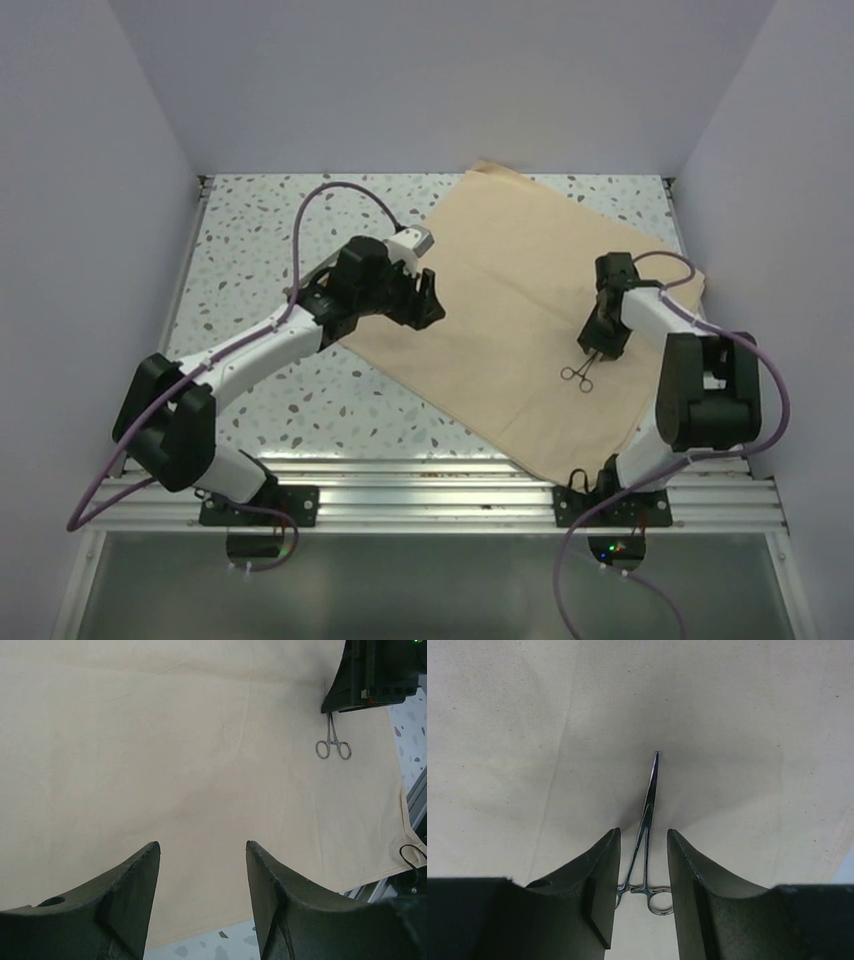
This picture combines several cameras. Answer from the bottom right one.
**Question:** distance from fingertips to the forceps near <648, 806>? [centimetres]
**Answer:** 1.7 cm

